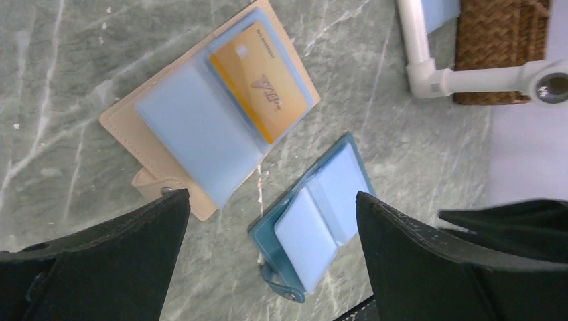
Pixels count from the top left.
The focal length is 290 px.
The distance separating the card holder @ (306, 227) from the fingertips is 14.1 centimeters.
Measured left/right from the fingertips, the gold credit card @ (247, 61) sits 2.3 centimeters to the left.
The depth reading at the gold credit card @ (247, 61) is 22.6 centimeters.
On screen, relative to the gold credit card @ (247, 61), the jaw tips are lower.
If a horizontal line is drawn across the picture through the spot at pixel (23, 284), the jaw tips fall above it.
